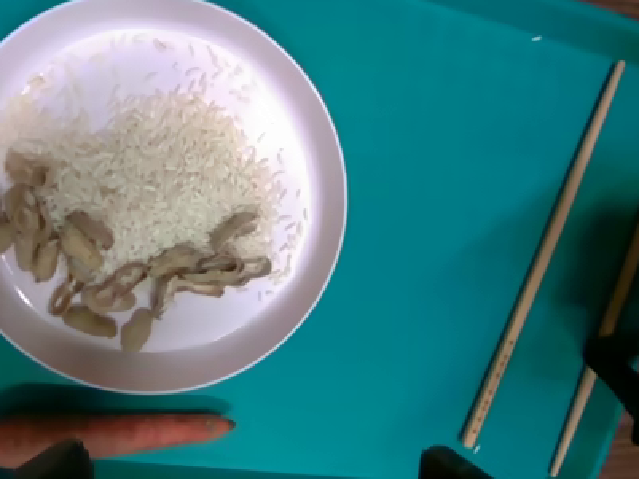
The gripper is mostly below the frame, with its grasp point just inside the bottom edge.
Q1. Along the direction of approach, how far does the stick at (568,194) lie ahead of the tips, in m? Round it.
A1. It's 0.22 m.

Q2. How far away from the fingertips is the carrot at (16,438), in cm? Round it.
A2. The fingertips are 20 cm from the carrot at (16,438).

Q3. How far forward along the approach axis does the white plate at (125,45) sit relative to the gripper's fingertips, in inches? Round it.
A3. About 7 in, forward only.

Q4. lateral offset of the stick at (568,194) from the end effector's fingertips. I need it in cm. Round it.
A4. 18 cm to the right to line up with the stick at (568,194).

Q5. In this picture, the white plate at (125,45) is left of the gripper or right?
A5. Easy: left.

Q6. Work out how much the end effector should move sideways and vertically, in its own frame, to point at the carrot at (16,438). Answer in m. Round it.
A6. To line the gripper up with the carrot at (16,438) in its own frame, it should move 0.12 m to the left and 0.11 m down.

